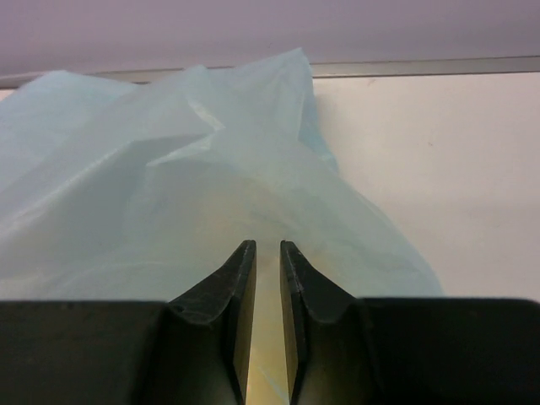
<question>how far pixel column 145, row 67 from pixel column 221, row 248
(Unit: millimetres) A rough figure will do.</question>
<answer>305</answer>
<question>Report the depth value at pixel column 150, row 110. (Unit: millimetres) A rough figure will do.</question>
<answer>355</answer>
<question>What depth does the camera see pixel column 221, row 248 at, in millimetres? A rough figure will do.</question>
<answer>298</answer>
